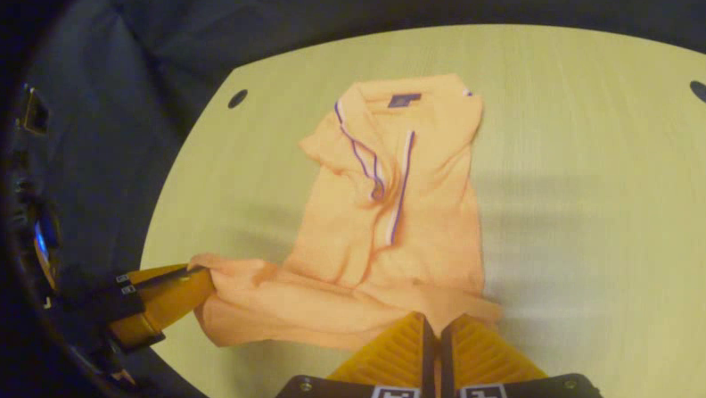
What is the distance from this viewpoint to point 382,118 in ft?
1.136

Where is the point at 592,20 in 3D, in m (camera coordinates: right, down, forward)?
(0.374, -0.355, 0.264)

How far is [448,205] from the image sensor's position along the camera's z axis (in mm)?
252

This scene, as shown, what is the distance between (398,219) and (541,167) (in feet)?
0.499

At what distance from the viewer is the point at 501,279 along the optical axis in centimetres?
20.5

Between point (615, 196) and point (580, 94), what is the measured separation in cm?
16.4

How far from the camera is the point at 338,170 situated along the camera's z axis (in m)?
0.329

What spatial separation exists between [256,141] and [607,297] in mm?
502

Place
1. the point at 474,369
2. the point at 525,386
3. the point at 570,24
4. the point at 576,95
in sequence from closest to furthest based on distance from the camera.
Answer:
the point at 525,386 < the point at 474,369 < the point at 576,95 < the point at 570,24

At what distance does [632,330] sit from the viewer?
0.126 metres

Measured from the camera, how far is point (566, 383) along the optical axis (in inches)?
1.98

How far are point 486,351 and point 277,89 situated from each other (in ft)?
1.820

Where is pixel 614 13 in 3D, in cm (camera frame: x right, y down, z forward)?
(39.9, -36.4, 22.2)

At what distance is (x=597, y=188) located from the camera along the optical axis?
19.3 centimetres

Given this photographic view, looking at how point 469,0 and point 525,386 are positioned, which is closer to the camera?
point 525,386

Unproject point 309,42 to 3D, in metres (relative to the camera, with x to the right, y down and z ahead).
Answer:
(-0.125, -0.393, 0.562)

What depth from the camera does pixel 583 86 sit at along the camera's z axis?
0.246 metres

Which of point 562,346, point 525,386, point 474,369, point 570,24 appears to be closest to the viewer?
point 525,386

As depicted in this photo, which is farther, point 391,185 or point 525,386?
point 391,185

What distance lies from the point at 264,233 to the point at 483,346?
291 millimetres

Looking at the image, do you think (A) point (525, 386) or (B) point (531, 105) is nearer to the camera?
(A) point (525, 386)

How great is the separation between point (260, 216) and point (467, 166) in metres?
0.256

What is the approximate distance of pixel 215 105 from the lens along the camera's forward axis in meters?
0.615
